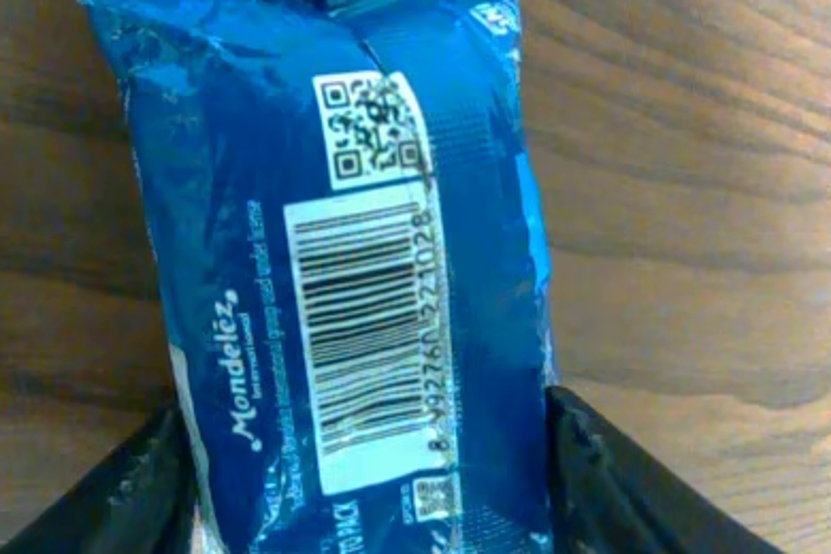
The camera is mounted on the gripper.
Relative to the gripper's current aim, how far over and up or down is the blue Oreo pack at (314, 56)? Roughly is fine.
You'd go 0 inches left and 2 inches up.
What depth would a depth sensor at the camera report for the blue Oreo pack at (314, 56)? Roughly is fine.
The blue Oreo pack at (314, 56) sits about 3 inches away.
